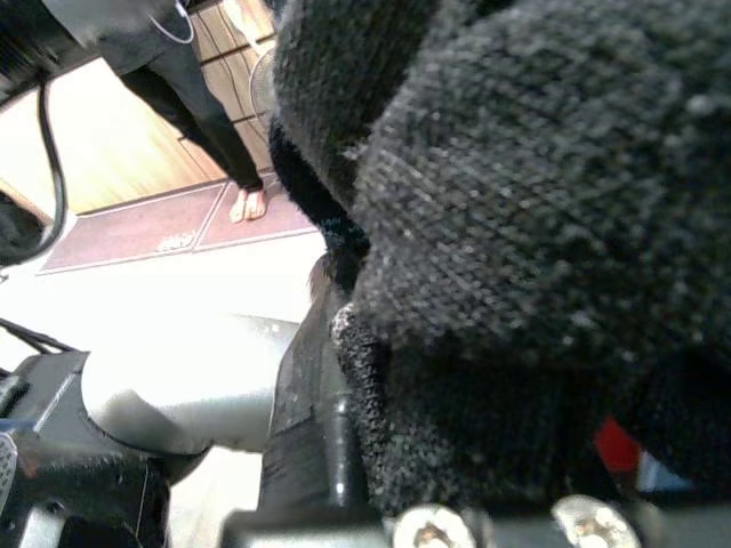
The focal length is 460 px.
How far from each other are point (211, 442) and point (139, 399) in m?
0.047

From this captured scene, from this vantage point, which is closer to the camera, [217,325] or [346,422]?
[346,422]

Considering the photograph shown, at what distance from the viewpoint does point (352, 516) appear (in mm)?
60

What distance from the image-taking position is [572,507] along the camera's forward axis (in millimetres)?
60

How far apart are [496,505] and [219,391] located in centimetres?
22.1

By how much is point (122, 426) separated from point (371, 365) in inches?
9.65

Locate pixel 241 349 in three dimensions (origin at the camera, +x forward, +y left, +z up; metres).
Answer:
(0.262, 0.071, -0.046)

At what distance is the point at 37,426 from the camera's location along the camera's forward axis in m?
0.246

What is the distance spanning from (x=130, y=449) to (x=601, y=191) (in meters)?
0.269

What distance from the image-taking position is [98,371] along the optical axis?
263 millimetres

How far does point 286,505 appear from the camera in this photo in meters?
0.062

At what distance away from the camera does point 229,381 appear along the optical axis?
0.255 metres

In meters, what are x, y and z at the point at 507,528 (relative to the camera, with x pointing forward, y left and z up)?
(0.058, -0.018, -0.033)

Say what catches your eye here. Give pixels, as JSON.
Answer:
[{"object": "dark knit garment", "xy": [537, 228]}]

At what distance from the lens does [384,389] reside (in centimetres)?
5.7

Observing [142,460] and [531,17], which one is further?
[142,460]

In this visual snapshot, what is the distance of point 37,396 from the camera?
26.5cm
